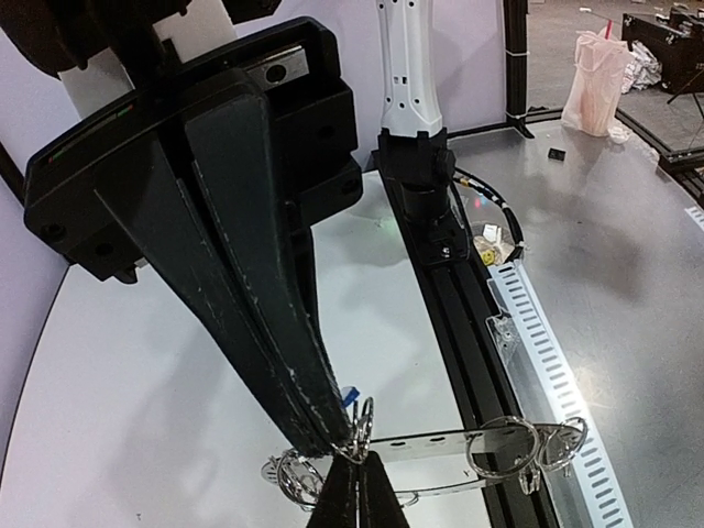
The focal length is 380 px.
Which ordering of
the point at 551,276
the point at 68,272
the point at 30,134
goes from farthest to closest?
1. the point at 68,272
2. the point at 30,134
3. the point at 551,276

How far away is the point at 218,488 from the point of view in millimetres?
332

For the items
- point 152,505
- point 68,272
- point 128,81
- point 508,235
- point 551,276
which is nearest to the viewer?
point 128,81

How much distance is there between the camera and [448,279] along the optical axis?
45.2cm

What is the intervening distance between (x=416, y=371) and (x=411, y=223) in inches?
8.38

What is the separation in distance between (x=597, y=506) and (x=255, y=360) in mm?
354

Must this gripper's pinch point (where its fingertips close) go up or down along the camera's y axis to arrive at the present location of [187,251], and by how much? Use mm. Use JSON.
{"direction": "up", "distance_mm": 57}

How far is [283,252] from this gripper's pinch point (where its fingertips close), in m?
0.062

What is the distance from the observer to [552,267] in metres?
0.423

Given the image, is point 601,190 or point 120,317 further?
point 120,317

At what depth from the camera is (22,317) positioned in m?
0.550

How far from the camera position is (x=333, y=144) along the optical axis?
12.1 centimetres

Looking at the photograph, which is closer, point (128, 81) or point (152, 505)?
point (128, 81)

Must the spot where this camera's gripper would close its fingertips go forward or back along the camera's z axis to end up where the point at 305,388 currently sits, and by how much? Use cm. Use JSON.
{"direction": "back", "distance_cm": 2.4}

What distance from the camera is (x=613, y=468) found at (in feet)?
0.831

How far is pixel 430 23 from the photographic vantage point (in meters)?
0.338

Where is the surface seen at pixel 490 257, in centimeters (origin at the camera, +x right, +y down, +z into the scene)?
(18.4, -0.9, 45.8)

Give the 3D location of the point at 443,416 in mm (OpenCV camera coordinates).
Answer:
(96, 148, 341)

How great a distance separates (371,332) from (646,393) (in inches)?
12.50

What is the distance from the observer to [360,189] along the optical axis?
13.7cm

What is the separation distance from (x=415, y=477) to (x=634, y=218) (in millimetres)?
461

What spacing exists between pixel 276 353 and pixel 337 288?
41.4 centimetres

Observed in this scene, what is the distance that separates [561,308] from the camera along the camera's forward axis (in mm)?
383

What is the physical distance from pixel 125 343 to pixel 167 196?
0.535 m

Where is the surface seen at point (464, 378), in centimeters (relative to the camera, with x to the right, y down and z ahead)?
(12.3, 11.7, 36.5)

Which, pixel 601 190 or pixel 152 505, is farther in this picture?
pixel 601 190

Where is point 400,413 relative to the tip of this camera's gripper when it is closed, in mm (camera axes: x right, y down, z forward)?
(52, 93, 262)
